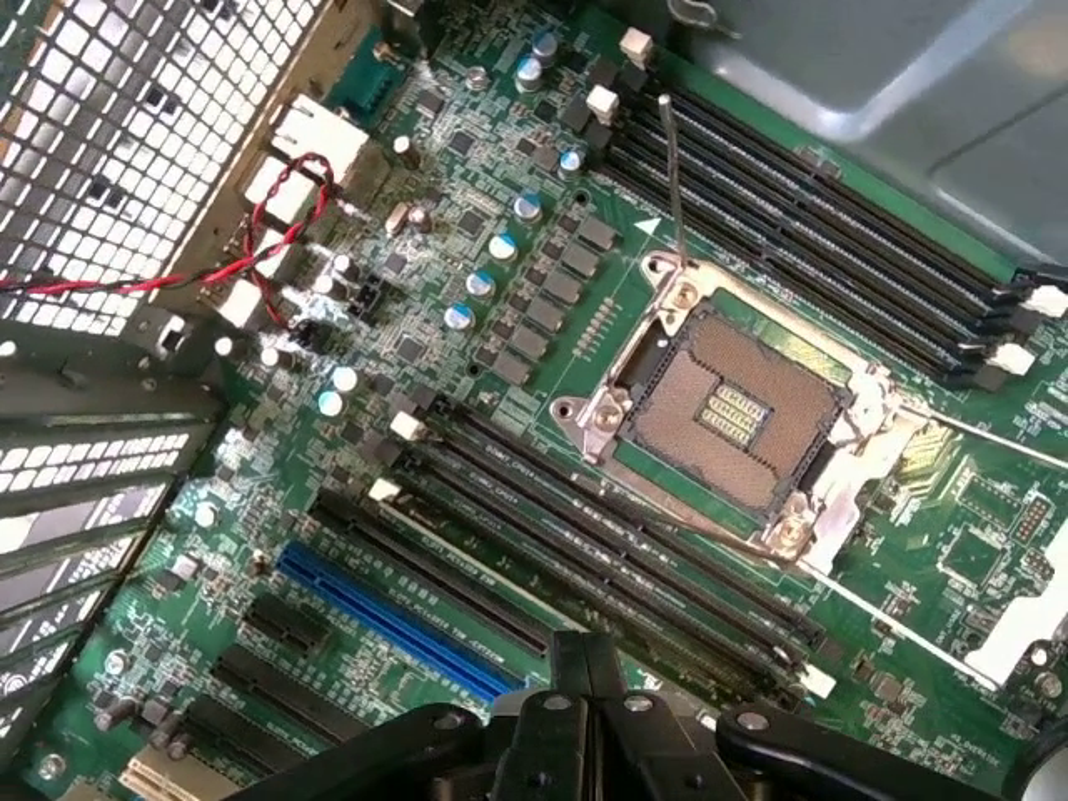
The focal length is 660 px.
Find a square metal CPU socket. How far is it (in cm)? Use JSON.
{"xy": [731, 413], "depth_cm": 21.5}
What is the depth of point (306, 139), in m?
0.187
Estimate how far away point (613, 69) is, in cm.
20.9
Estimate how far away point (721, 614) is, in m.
0.211
